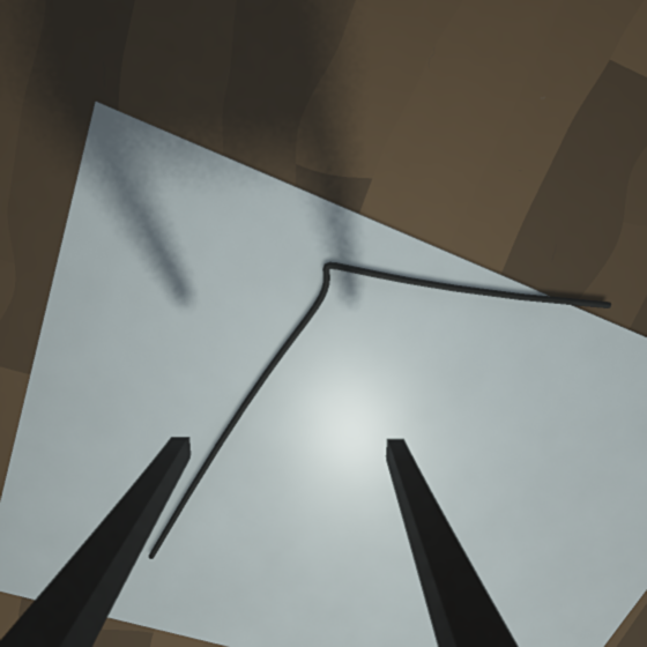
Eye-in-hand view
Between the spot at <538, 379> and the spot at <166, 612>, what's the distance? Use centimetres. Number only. 28.6
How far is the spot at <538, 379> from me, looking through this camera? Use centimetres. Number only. 22.9
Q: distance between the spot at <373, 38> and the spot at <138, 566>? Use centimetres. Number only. 33.2
